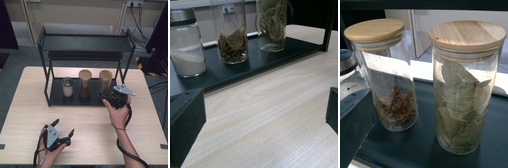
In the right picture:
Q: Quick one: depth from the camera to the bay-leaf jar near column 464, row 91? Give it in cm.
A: 14.0 cm
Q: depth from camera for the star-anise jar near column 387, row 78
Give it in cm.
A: 18.8 cm
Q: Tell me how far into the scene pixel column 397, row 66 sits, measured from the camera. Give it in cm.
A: 18.4 cm
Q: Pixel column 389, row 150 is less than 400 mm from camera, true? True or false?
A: true
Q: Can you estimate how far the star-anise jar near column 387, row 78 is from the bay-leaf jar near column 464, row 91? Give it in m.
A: 0.096 m
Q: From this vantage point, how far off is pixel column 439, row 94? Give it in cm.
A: 15.9 cm
